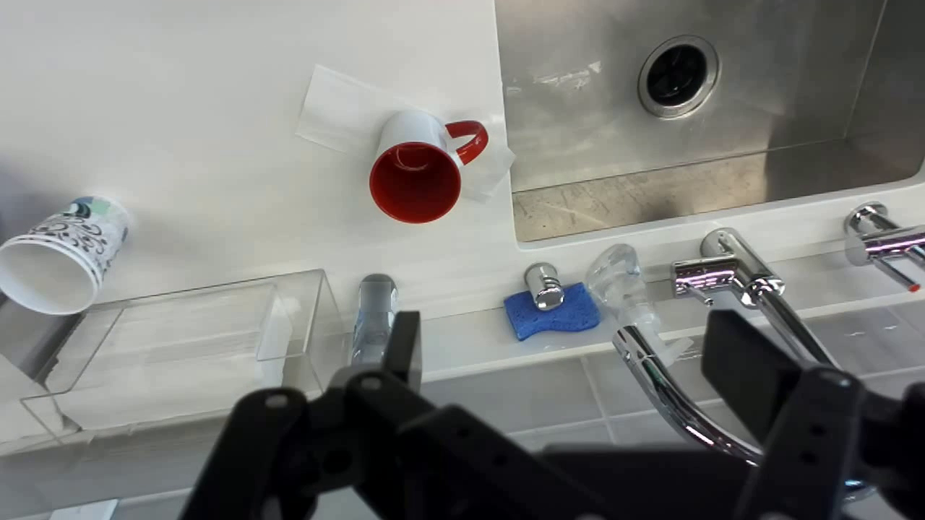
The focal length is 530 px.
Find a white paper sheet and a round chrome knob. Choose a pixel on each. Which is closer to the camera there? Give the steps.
White paper sheet: at (335, 107), depth ≈ 56.7 cm
Round chrome knob: at (543, 284), depth ≈ 68.8 cm
Depths: 56.7 < 68.8
Closer: white paper sheet
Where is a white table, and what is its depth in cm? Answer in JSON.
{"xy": [196, 94], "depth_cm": 54.4}
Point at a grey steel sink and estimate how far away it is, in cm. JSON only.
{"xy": [600, 137], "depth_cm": 82.8}
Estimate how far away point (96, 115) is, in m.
0.545
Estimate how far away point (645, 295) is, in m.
0.675
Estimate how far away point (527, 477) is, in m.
0.080
